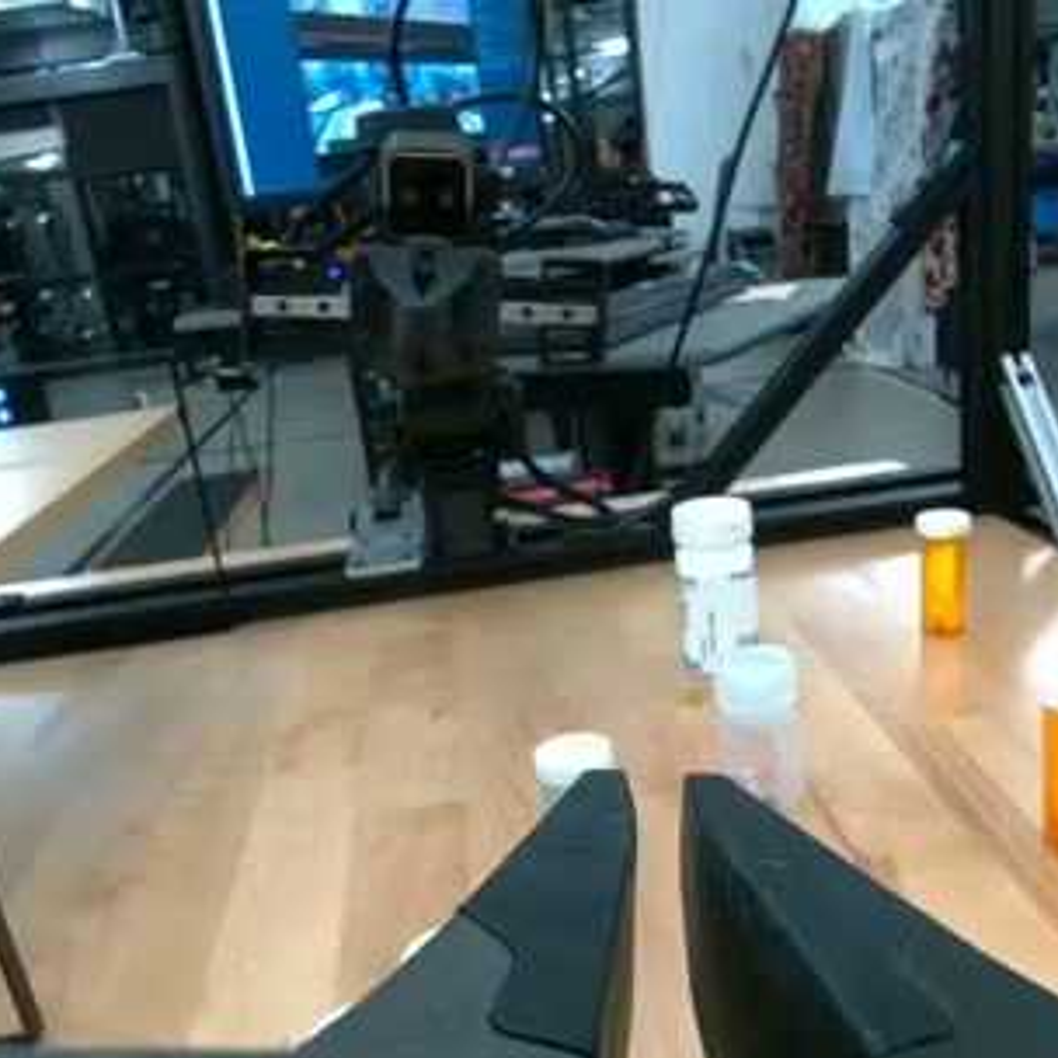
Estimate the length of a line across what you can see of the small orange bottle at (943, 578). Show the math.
True span ≈ 6.6 cm
Endpoints: (943, 509), (943, 635)
Apparent span = 635 - 509 = 126 px
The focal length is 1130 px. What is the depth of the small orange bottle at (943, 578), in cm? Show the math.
Depth = focal length · true span / apparent span = 1130 · 6.6 / 126 = 59.2 cm
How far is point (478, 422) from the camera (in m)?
0.720
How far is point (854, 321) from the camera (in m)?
0.713
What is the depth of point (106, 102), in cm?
386.1
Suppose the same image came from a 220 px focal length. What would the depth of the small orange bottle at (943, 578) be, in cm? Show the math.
Depth = focal length · true span / apparent span = 220 · 6.6 / 126 = 11.5 cm
